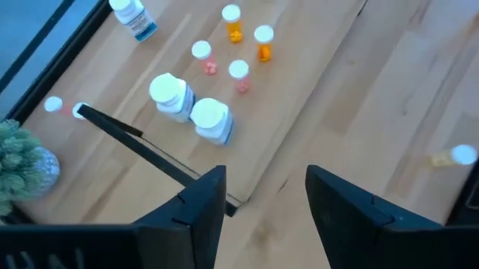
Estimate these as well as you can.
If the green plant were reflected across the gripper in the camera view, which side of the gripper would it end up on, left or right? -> Right.
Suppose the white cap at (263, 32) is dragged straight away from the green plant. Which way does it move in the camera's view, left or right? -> Right.
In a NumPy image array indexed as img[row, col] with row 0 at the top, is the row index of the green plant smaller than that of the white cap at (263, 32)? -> No.
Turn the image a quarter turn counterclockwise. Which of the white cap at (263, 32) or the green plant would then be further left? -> The white cap.
